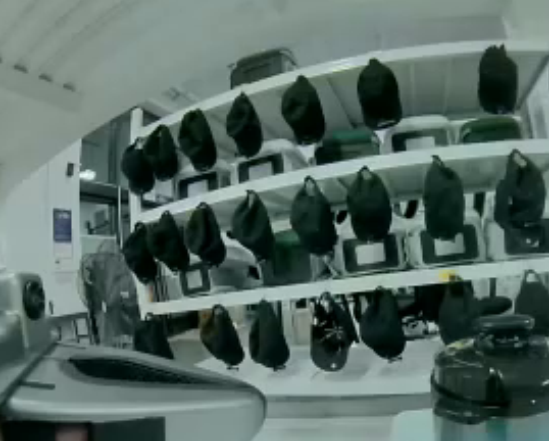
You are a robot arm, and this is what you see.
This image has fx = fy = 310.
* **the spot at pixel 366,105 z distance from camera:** 107.6 cm
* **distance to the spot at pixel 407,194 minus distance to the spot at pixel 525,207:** 76.0 cm
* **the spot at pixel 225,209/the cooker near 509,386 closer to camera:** The cooker near 509,386
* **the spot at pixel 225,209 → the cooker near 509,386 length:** 125.7 cm
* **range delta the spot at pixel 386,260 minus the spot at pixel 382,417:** -25.8 cm
